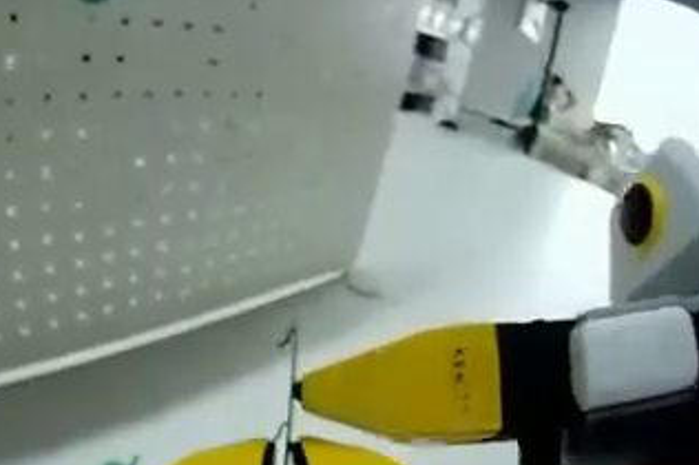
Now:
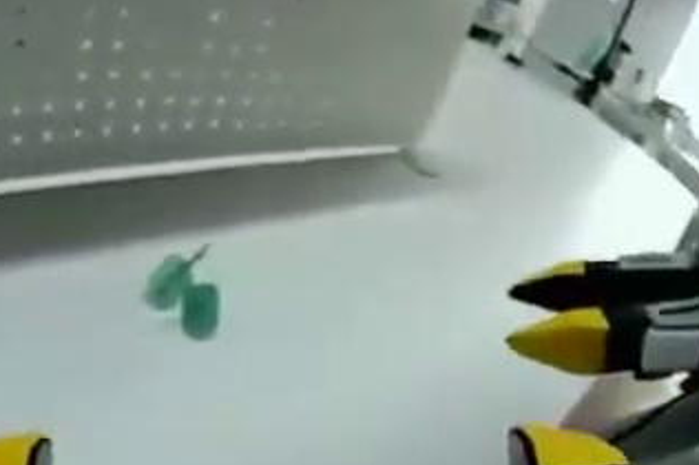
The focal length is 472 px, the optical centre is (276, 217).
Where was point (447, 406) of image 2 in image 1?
out of view
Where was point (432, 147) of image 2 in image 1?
[370, 263]
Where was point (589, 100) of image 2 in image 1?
[530, 146]
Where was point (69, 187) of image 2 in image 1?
[4, 385]
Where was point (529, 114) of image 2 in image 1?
[472, 183]
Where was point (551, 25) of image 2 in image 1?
[480, 80]
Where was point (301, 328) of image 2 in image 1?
out of view
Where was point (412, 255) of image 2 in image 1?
hidden
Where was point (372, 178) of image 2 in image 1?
[315, 314]
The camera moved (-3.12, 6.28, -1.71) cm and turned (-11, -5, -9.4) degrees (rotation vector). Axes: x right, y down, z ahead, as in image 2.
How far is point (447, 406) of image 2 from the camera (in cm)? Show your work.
Match in image 1: out of view, so can't triangulate
Estimated depth ≈ 30.8 cm
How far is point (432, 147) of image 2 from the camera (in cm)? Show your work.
Match in image 1: (370, 263)
Lens distortion: too large to triangulate
Estimated depth ≈ 67.2 cm
